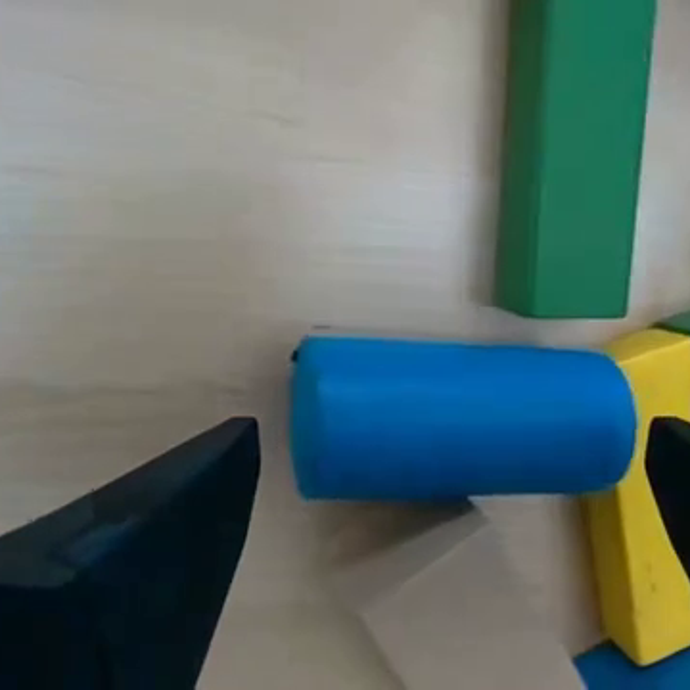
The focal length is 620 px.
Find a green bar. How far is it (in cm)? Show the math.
Pixel: (572, 154)
Edge pixels: (500, 154), (641, 162)
Apparent span = √((641 − 500)² + (162 − 154)²) = 141 px
Physical span ≈ 2.8 cm
Distance from the camera = focal length × physical span / apparent span = 620 × 2.8 / 141 = 12.3 cm
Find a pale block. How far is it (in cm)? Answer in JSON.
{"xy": [430, 593], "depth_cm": 11.5}
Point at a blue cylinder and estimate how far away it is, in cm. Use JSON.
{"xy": [462, 420], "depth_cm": 10.8}
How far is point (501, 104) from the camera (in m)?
0.129
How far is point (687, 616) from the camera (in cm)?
14.3
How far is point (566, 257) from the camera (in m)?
0.123
